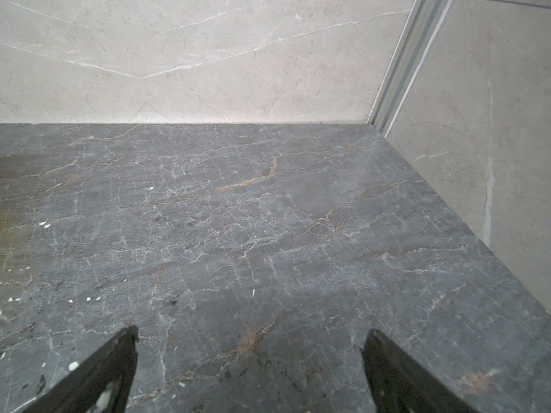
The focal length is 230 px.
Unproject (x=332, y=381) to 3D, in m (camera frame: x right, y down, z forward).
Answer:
(0.039, 0.114, 0.165)

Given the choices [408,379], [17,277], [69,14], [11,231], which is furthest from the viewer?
[69,14]

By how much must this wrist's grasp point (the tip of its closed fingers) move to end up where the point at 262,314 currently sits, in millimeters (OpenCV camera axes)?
(-1, 32, 95)

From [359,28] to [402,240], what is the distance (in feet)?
1.055

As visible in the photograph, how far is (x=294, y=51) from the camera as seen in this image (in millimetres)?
380

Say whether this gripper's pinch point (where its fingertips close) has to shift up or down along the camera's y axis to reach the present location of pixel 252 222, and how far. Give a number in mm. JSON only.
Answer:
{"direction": "up", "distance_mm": 34}

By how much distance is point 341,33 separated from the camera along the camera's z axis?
0.378 m

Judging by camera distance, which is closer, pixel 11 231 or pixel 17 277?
pixel 17 277

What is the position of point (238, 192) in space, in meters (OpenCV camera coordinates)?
(-0.047, -0.016, 0.284)

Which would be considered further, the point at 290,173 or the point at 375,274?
the point at 290,173

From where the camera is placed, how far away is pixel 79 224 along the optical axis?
0.223 metres

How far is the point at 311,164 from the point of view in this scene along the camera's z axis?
0.344 metres

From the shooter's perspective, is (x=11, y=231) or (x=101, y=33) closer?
(x=11, y=231)

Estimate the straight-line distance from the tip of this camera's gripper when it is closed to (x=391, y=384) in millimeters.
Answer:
50

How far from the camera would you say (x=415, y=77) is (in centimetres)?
40.0

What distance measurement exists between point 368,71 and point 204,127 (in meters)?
0.298

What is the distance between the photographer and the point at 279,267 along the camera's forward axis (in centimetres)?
22.0

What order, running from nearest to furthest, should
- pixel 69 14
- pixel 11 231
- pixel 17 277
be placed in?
pixel 17 277, pixel 11 231, pixel 69 14

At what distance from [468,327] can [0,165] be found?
0.538 meters

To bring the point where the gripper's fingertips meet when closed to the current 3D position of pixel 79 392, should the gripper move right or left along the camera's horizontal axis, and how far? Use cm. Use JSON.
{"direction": "left", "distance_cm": 4.4}

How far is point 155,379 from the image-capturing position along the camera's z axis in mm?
149

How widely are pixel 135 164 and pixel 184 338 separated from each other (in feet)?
0.761

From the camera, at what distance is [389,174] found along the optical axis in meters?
0.348

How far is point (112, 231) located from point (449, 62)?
0.485m

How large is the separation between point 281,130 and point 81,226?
315 mm

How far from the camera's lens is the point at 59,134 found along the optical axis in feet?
1.074

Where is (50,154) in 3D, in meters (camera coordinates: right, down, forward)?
(-0.313, -0.069, 0.294)
